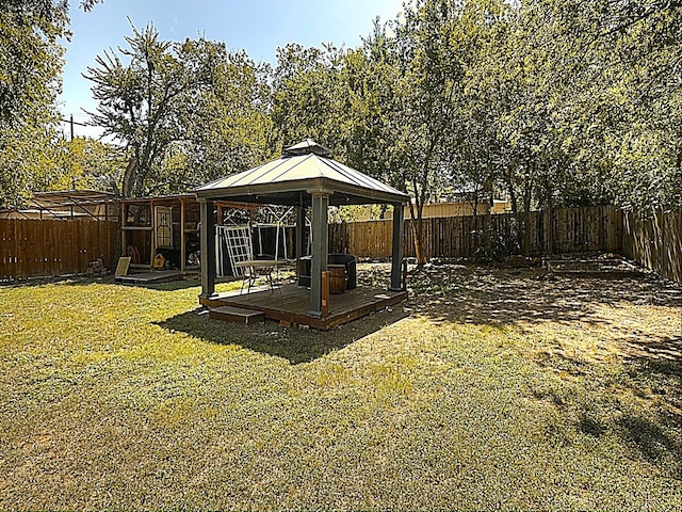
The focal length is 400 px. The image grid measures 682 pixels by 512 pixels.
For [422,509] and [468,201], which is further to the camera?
[468,201]

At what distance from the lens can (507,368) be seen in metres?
3.99

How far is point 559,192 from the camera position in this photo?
1348 cm

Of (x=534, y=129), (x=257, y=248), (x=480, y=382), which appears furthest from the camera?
(x=257, y=248)

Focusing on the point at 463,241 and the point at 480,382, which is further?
the point at 463,241

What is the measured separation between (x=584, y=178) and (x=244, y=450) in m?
12.8

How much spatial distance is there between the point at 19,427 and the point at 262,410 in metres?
1.68

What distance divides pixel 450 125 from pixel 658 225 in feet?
17.2

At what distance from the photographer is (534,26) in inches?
229

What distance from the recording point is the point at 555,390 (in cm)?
345

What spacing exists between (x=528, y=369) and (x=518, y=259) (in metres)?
9.29

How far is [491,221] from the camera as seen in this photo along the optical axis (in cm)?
1327

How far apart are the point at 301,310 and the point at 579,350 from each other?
11.7ft

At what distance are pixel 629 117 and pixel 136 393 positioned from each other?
22.7 ft

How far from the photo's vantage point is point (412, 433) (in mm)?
2758

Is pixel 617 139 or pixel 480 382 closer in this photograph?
pixel 480 382

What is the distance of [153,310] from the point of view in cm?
672

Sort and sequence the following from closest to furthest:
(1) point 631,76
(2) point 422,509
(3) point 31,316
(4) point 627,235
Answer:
(2) point 422,509, (1) point 631,76, (3) point 31,316, (4) point 627,235

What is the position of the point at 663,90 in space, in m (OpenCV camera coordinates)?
(4.08, -2.10, 5.04)

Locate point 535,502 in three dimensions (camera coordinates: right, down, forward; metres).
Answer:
(1.02, 1.30, 2.09)

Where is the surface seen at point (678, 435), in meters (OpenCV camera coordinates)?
(2.28, 1.21, 2.70)

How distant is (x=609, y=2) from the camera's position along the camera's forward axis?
4.65m

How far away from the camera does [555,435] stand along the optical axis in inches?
107
